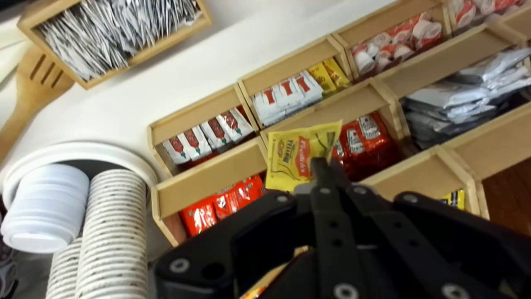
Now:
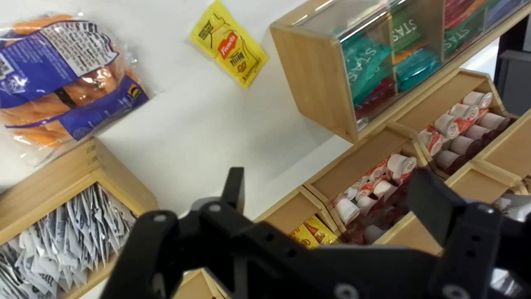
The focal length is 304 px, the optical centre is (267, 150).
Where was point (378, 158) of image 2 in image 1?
[405, 17]
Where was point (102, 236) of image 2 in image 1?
[167, 6]
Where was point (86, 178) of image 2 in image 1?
out of view
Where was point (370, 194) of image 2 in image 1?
[389, 57]
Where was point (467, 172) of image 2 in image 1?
[480, 32]
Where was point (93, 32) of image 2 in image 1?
out of view
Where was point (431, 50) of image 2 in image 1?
out of view
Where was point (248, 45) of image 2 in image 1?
out of view
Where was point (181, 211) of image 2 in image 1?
[224, 25]
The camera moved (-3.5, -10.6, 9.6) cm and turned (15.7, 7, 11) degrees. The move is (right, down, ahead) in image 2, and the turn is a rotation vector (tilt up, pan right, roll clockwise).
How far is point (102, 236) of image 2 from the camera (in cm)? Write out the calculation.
Match in image 1: (167, 6)
Lens distortion: small
Corrected for the turn = (167, 6) rotated by (-15.7, -7, -11) degrees = (116, 117)
Parallax in y = 117 - 236 = -119 px
Pixels from centre = 117 - 150 = -33 px
Depth = (focal length * move down - pixels from centre * move ahead) / parallax = (304 * (-10.6) - (-33) * 9.6) / (-119) = (-3222.4 - (-316.8)) / (-119) = -2905.6 / (-119) = 24.4 cm
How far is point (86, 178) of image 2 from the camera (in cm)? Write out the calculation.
Match in image 1: out of view, so can't triangulate
Depth by eye: about 21.9 cm
